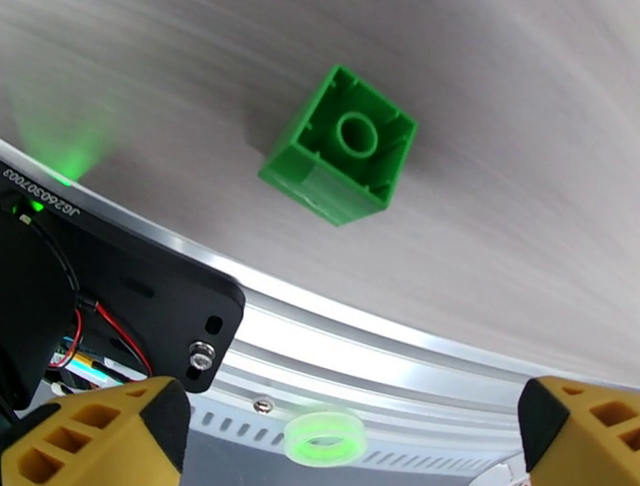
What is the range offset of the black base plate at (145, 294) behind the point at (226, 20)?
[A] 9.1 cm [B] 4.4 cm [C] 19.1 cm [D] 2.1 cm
B

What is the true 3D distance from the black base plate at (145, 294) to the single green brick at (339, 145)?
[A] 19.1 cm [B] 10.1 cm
B

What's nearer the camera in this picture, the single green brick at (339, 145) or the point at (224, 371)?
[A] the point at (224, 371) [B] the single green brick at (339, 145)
B

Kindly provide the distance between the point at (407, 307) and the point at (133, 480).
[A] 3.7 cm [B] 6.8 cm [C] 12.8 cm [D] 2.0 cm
C

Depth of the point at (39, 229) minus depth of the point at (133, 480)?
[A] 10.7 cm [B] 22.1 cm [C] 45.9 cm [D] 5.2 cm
D

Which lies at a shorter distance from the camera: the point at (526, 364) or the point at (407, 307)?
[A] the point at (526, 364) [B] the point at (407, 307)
B

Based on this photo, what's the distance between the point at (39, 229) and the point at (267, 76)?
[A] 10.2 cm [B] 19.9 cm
A

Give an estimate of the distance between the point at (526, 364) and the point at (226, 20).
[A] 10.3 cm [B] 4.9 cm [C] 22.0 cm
C

